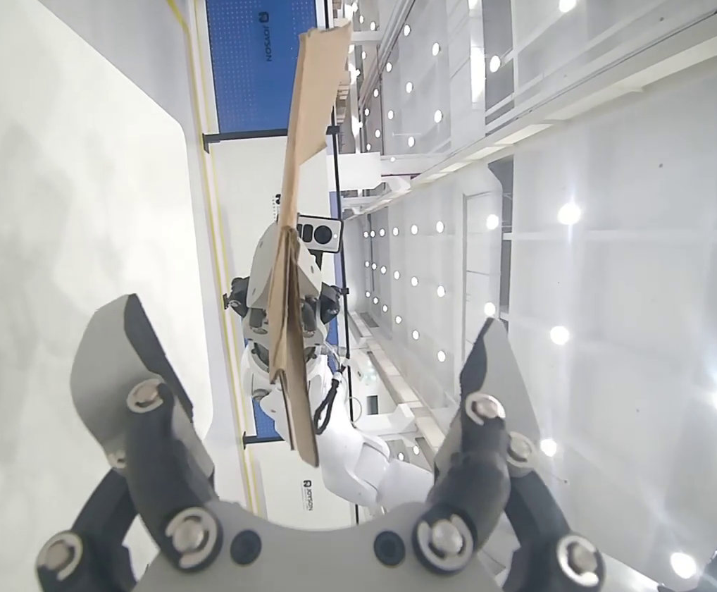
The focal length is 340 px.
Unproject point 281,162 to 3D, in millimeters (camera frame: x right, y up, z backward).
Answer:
(-676, 1174, -2942)

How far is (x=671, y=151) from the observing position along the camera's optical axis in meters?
3.144

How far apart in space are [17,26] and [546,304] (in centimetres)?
505.0

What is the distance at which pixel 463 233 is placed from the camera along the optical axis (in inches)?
229.08

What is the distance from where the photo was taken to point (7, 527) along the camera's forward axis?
7.07 inches

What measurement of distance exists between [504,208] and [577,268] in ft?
4.778

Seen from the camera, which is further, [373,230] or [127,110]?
[373,230]

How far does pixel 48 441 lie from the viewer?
0.230m

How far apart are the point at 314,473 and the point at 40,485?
3.634m

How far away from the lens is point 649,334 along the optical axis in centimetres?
343.1

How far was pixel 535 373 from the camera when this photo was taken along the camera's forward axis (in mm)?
4669

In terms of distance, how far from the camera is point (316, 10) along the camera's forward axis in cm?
278.5

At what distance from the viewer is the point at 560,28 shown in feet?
12.234

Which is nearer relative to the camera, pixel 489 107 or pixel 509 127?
pixel 509 127

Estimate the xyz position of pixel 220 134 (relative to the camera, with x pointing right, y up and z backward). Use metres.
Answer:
(-1.178, 1.387, -2.809)

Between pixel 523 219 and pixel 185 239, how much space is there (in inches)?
195.62

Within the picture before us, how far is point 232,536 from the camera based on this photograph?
5.5 centimetres

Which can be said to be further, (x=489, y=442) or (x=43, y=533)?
(x=43, y=533)

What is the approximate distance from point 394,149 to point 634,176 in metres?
4.203

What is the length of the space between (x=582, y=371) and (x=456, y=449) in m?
4.828

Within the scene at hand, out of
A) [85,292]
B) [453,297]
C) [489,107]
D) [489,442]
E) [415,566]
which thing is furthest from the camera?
[453,297]

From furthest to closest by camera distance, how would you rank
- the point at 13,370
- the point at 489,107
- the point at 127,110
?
the point at 489,107 → the point at 127,110 → the point at 13,370

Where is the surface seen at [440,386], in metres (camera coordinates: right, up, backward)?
(1.548, -1.714, -6.489)
